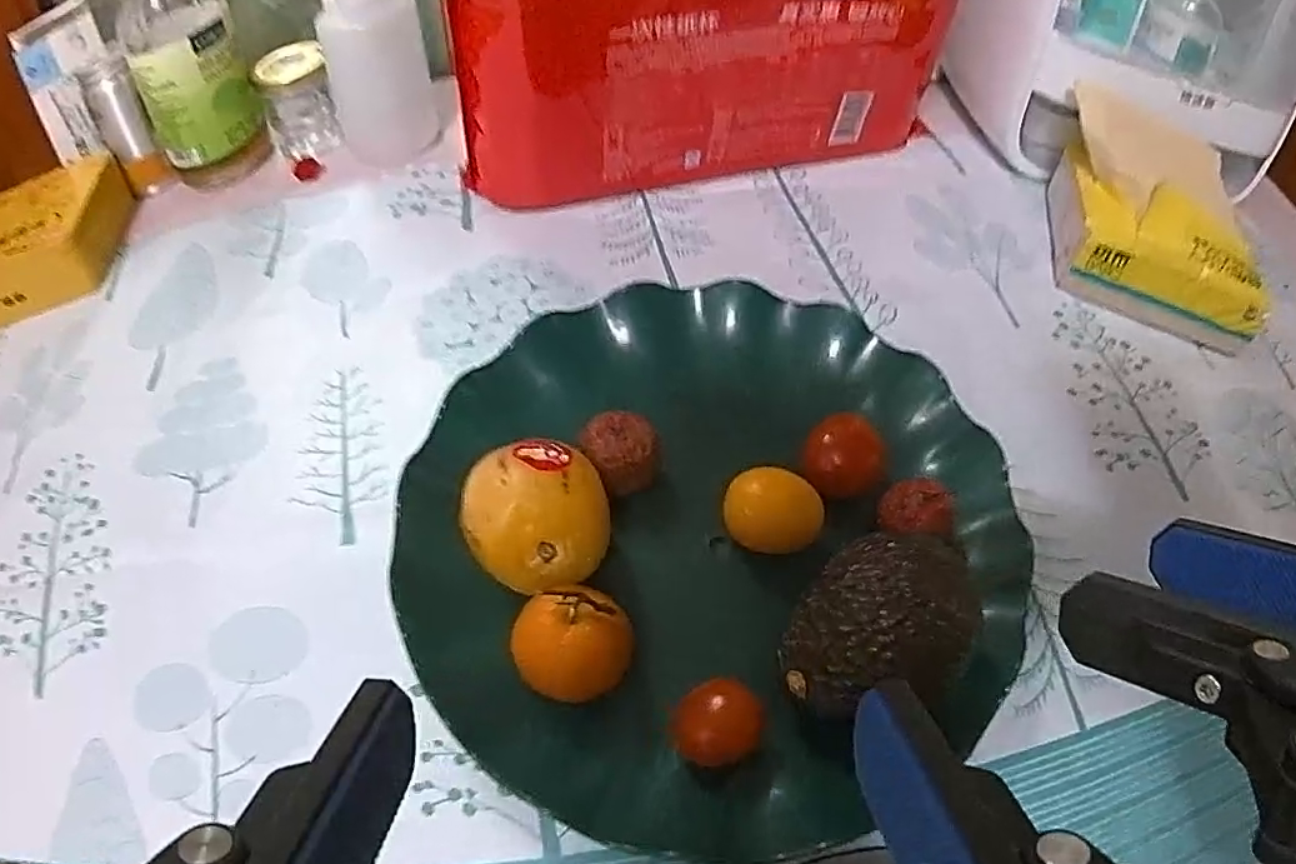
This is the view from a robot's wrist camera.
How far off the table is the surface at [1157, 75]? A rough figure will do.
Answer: 11 cm
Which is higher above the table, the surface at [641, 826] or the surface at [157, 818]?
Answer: the surface at [641, 826]
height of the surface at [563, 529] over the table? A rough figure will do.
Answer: 4 cm
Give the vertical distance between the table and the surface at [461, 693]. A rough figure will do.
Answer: 2 cm
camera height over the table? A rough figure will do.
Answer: 27 cm
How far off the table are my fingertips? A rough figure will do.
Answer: 14 cm
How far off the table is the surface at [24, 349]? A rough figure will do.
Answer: 0 cm
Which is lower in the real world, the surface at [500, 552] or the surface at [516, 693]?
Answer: the surface at [516, 693]
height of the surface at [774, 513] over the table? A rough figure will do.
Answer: 3 cm
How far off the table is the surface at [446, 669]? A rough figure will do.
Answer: 2 cm
